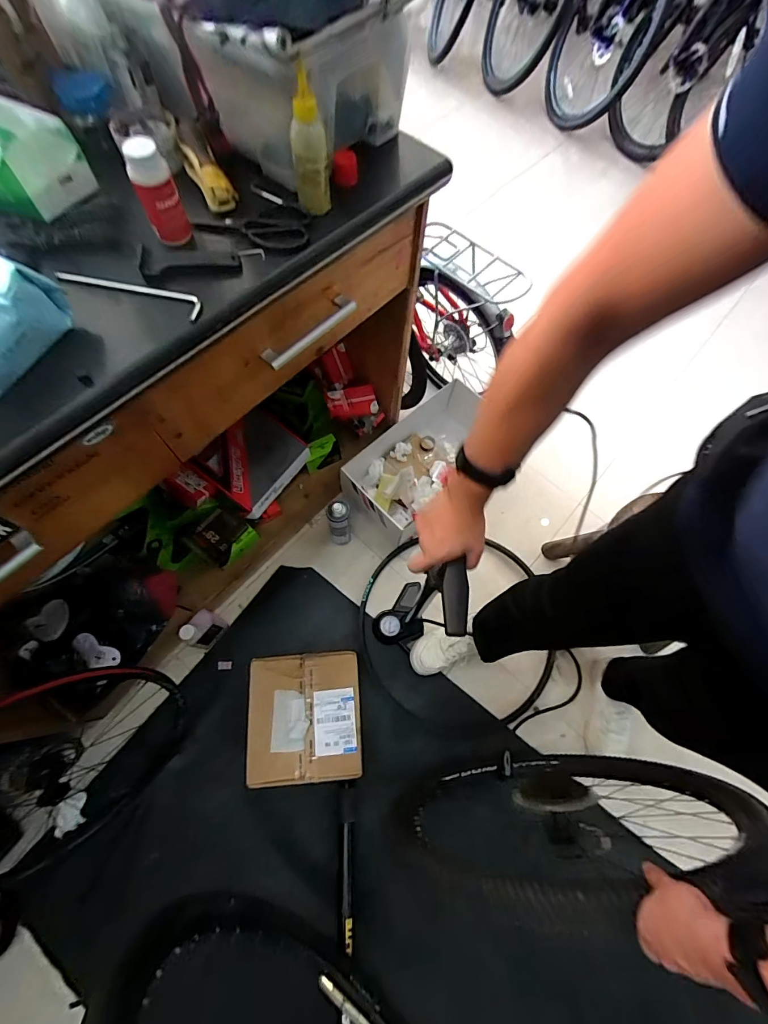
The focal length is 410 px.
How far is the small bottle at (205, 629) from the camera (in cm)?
109.8
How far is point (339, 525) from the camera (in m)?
1.148
